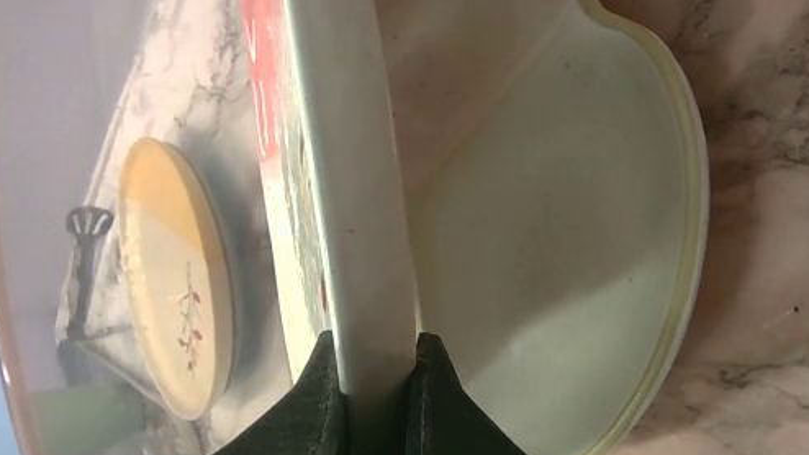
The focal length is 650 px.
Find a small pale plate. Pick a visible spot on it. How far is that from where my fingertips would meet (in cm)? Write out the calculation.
Where the fingertips would meet: pixel (387, 350), depth ≈ 14.9 cm
Small pale plate: pixel (174, 262), depth ≈ 45.5 cm
Ahead = object depth - fingertip depth = 45.5 - 14.9 = 30.6 cm
Right of the fingertips ≈ -16.4 cm
Down from the fingertips ≈ -2.2 cm
Straight-line distance = √(ahead² + right² + down²) = √(30.6² + (-16.4)² + (-2.2)²) = 34.8 cm
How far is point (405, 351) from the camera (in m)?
0.112
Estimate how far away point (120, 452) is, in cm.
70.5
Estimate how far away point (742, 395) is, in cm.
19.7
